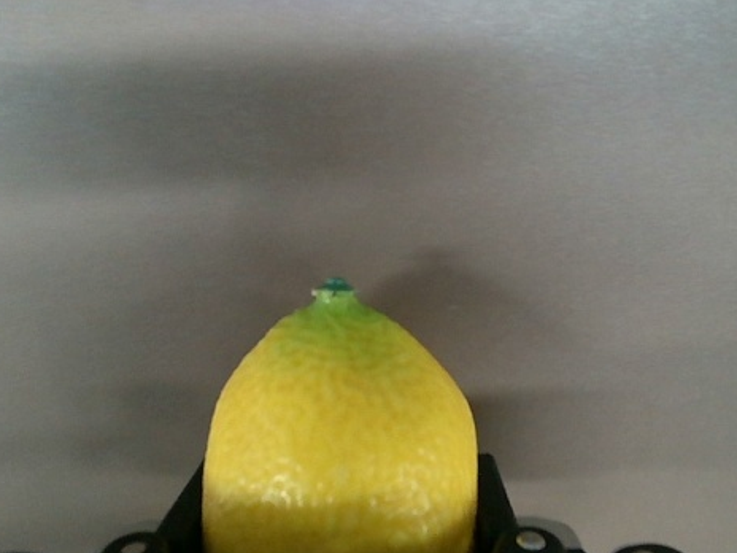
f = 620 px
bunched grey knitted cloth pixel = Not in the image
camera range to the lemon located at [340, 485] = 110 millimeters
